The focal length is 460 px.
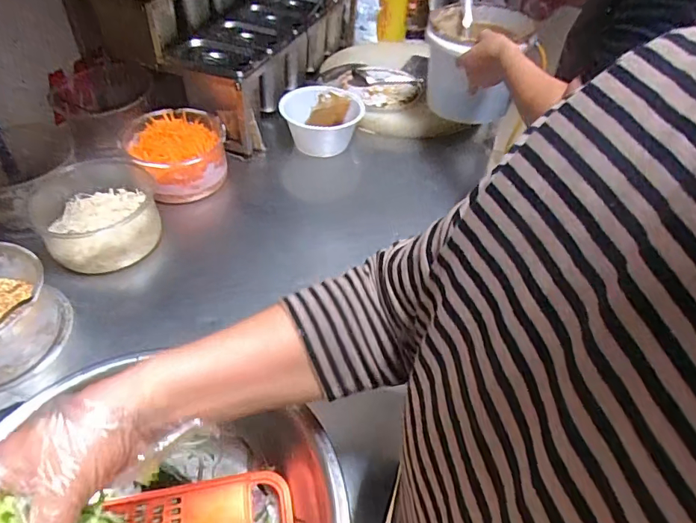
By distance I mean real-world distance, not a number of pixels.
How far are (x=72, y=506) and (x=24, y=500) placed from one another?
0.025 meters

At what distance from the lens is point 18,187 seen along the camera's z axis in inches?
27.39

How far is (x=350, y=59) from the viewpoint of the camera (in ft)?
4.114

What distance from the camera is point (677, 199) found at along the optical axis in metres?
0.183

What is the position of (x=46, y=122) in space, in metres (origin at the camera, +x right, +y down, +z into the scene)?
(-0.528, -0.243, 0.810)

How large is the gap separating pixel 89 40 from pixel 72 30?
0.029m

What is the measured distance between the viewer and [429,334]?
0.293m

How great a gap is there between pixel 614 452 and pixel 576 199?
0.369 feet

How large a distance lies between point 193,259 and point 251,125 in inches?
11.58

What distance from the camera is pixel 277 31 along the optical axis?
36.19 inches

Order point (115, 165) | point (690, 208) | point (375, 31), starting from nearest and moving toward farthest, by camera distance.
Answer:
point (690, 208), point (115, 165), point (375, 31)

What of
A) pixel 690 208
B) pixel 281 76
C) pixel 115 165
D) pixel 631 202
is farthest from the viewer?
pixel 281 76

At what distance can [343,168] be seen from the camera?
1056 mm

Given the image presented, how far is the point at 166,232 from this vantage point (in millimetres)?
749

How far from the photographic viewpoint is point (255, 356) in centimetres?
33.6

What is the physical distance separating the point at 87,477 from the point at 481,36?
762 mm

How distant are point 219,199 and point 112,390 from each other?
585mm

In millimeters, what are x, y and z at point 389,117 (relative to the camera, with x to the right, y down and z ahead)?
(89, -309, 994)

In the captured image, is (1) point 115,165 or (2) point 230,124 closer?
(1) point 115,165

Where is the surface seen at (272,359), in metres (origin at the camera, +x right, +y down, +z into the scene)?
(-0.056, 0.072, 0.340)

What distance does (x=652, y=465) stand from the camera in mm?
167

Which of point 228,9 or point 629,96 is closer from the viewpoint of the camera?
point 629,96

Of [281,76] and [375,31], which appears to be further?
[375,31]
